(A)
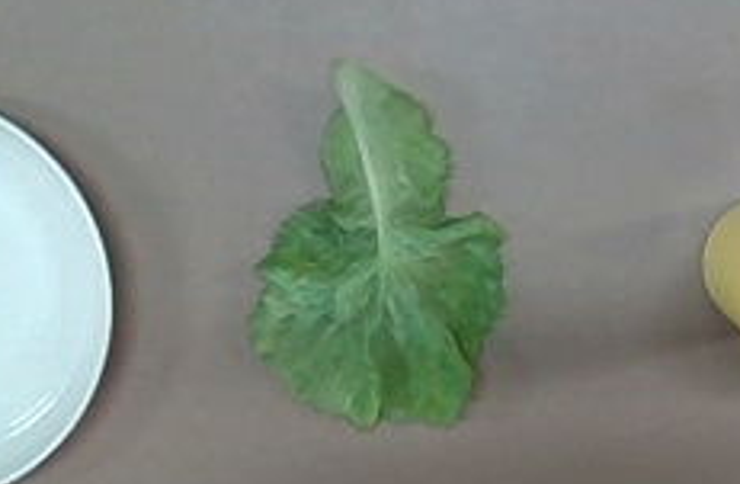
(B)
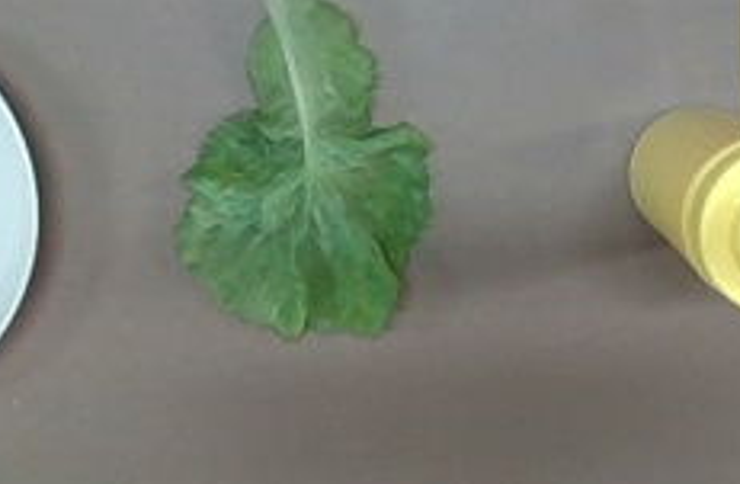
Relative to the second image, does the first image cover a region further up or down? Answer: up
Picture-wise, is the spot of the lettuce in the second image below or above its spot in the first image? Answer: above
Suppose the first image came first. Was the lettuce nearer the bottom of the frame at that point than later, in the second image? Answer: yes
